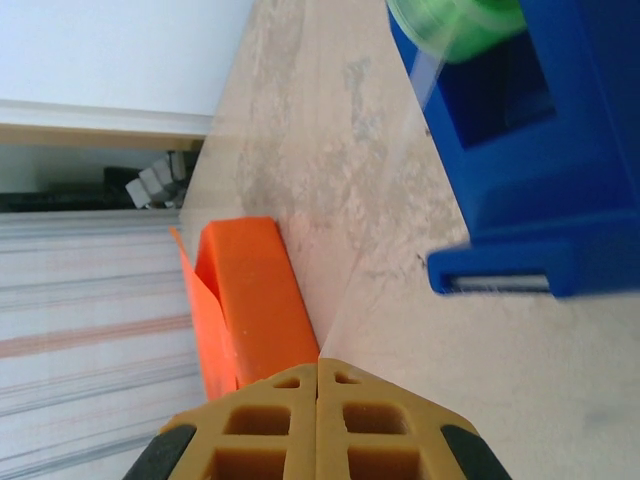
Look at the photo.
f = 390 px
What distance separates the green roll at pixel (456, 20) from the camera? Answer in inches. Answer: 3.9
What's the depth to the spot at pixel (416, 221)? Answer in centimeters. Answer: 21.8
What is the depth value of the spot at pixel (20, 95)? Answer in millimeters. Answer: 547
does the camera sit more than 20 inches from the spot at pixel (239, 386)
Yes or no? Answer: no
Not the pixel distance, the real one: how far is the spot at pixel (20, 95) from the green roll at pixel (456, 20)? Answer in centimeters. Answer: 65.9
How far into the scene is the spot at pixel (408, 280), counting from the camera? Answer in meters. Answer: 0.227
